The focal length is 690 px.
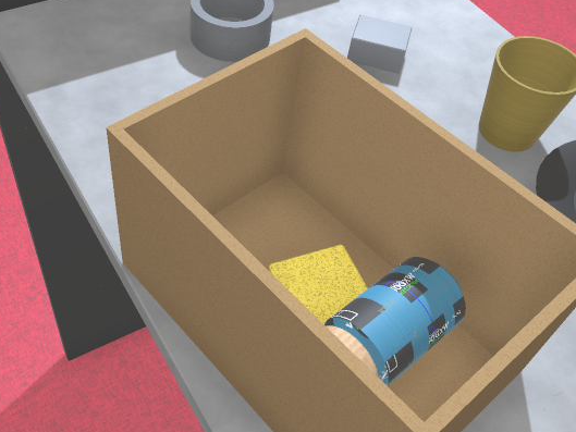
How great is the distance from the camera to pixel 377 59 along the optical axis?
0.828m

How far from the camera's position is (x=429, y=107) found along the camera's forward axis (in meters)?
0.805

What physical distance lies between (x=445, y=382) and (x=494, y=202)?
0.163 metres

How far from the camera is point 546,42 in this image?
0.749 meters

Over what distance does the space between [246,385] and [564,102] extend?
1.414 feet

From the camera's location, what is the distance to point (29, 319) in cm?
158.6

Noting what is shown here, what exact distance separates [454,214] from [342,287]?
0.373 ft

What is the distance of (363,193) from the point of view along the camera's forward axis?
0.628m

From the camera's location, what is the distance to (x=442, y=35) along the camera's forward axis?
0.895 m

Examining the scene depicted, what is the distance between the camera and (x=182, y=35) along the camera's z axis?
838 mm

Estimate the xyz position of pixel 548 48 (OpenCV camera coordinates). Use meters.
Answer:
(0.274, -0.177, 0.751)

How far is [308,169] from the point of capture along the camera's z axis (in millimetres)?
673

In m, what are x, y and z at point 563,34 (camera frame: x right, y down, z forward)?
(0.982, -0.650, 2.553)

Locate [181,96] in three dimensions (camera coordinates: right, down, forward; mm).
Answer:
(-81, -90, 520)

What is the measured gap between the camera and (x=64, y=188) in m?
1.132
